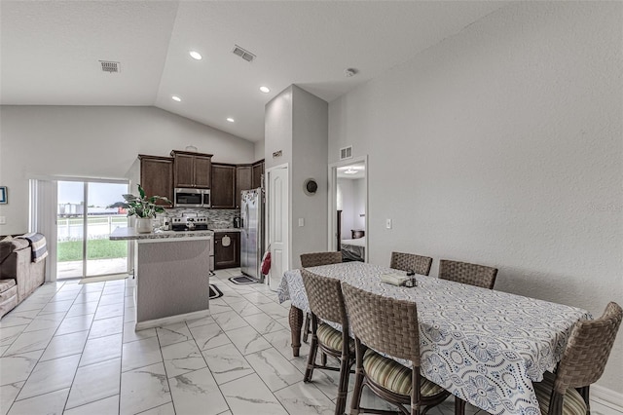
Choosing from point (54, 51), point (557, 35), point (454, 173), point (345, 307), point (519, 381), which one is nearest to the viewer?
point (519, 381)

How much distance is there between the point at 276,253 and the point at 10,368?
314cm

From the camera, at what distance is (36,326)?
3.19 metres

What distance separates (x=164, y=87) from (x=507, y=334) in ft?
19.7

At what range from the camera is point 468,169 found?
9.14ft

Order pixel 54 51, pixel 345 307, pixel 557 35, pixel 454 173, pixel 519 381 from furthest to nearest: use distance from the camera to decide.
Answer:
pixel 54 51 → pixel 454 173 → pixel 557 35 → pixel 345 307 → pixel 519 381

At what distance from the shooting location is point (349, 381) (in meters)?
2.25

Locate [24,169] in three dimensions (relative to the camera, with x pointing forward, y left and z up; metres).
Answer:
(4.93, 5.17, 0.69)

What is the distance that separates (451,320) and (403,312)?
0.31 metres

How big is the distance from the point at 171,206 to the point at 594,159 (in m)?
6.34

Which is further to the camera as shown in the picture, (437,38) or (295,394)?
(437,38)

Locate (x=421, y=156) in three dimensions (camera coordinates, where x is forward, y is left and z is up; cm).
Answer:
(323, -131, 60)

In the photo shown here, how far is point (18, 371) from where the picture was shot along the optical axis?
7.59 ft

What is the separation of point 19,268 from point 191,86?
3760 mm

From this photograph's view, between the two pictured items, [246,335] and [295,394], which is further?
[246,335]

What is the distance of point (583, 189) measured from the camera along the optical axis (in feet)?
6.82

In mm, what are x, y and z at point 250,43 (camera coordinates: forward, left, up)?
(3422, 762, 2054)

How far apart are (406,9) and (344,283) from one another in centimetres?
264

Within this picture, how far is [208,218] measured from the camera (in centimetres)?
655

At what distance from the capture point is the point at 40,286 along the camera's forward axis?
484 centimetres

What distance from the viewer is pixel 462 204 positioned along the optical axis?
283cm

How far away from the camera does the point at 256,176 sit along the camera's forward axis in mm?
6301

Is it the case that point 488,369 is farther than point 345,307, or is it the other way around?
point 345,307
